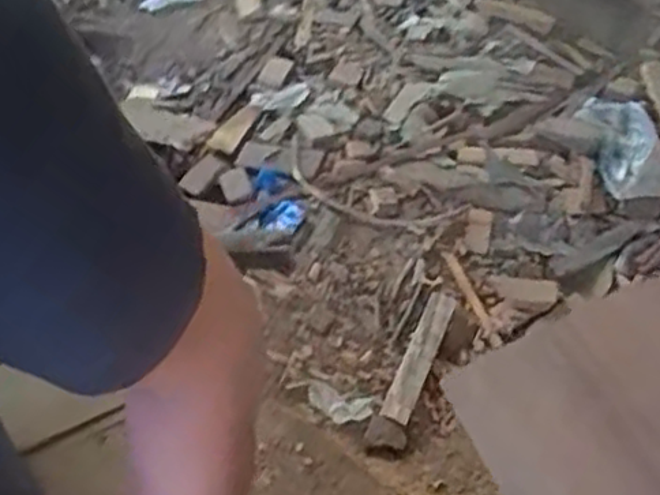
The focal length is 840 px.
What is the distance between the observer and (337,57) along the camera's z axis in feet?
5.31

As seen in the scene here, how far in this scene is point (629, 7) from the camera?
5.598ft

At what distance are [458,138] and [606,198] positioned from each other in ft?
0.90

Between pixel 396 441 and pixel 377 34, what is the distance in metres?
0.89

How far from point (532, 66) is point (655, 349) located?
1.25m

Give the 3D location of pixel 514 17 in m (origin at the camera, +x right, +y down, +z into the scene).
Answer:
(0.369, -0.460, 1.627)

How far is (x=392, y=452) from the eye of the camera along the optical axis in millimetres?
1110

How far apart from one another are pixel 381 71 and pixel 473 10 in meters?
0.26

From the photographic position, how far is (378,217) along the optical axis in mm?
1355

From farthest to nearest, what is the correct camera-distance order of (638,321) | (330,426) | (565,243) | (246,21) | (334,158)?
(246,21) → (334,158) → (565,243) → (330,426) → (638,321)

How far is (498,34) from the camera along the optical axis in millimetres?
1607

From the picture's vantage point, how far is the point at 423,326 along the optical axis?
47.94 inches

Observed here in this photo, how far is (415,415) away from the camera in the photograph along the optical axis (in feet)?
3.77

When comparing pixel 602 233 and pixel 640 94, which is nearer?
pixel 602 233

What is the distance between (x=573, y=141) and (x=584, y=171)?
0.07 metres

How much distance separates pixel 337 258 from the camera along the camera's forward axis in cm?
129.7

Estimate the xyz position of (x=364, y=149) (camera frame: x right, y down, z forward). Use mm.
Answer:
(62, -171, 1442)

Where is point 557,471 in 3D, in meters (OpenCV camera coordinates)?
(0.099, 0.097, 0.361)

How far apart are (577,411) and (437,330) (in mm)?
843

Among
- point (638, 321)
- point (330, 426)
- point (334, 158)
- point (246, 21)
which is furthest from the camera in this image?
point (246, 21)

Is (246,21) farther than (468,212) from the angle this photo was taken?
Yes

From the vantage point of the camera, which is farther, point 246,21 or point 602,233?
point 246,21

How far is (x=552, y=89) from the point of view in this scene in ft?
4.94
